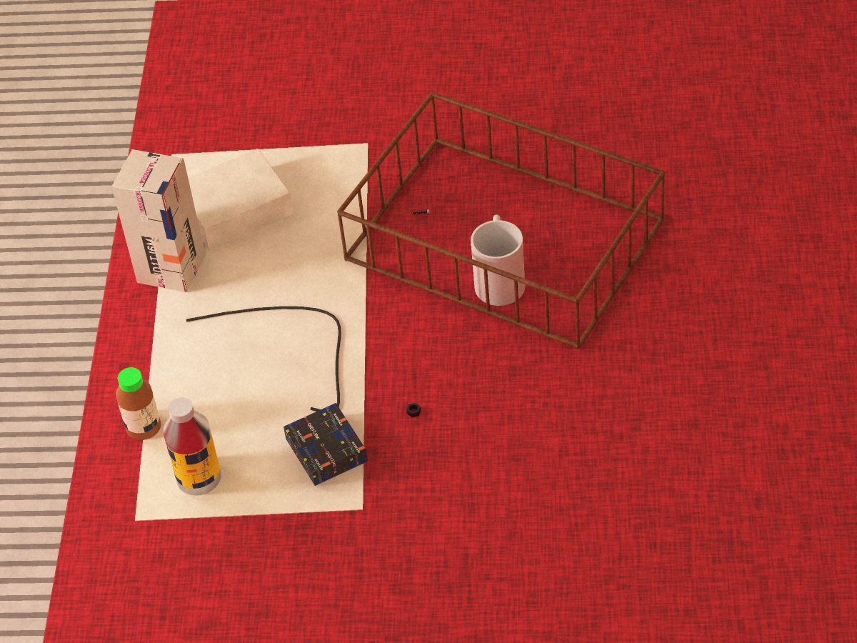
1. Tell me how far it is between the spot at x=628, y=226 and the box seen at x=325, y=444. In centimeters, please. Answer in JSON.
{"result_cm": 50}
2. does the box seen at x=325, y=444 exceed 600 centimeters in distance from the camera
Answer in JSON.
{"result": false}
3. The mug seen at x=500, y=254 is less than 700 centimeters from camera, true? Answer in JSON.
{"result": true}
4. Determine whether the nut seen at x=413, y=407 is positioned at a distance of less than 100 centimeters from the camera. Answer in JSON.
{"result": false}
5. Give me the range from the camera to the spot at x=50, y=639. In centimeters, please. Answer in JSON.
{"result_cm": 253}
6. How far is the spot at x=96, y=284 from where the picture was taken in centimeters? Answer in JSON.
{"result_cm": 407}
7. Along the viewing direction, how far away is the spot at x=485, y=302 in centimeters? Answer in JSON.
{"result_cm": 282}
